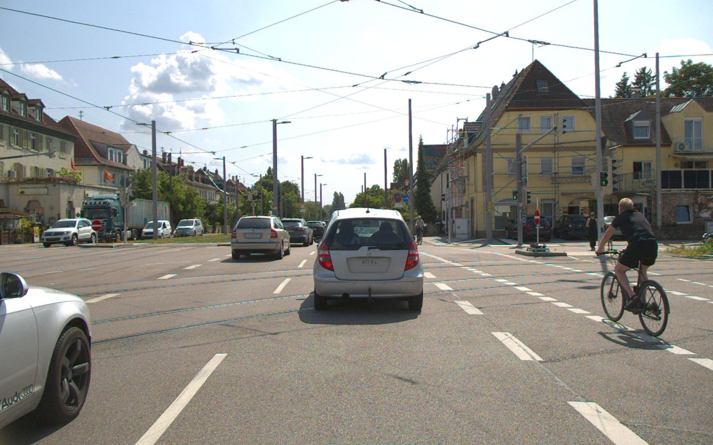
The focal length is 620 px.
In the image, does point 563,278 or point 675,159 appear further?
point 675,159

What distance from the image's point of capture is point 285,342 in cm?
747

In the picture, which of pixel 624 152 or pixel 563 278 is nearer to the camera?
pixel 563 278

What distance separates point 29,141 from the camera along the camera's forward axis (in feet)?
187

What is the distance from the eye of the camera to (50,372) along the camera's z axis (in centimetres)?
417

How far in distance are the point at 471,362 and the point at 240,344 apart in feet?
8.72

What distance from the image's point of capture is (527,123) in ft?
147

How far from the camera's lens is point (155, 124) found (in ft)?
154

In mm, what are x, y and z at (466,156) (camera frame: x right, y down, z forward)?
(8389, -4849, 47045)

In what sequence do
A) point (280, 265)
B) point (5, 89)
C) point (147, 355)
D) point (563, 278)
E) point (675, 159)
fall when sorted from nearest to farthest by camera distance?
point (147, 355), point (563, 278), point (280, 265), point (675, 159), point (5, 89)

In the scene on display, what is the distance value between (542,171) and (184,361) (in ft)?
136

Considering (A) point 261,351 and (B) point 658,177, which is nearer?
(A) point 261,351

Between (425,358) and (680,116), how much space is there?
44528mm

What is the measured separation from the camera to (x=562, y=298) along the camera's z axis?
11442 millimetres

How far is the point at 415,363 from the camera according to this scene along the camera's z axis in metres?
6.37

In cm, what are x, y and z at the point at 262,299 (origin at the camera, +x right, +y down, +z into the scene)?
(-172, 133, 1128)

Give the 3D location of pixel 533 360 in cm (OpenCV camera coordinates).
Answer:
(189, 140, 655)

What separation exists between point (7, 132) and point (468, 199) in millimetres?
39817

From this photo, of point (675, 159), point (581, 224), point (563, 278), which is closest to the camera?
point (563, 278)

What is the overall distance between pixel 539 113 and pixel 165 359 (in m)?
42.0

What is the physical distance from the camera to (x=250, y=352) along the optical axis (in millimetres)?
6890

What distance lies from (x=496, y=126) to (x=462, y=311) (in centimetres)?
3668

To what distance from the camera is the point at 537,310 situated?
9984 mm
